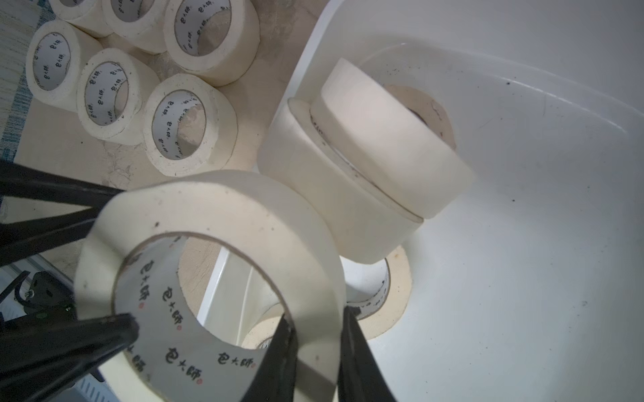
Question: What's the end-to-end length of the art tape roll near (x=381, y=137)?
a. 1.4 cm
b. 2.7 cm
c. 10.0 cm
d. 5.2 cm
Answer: c

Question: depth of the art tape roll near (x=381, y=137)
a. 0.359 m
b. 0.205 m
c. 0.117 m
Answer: c

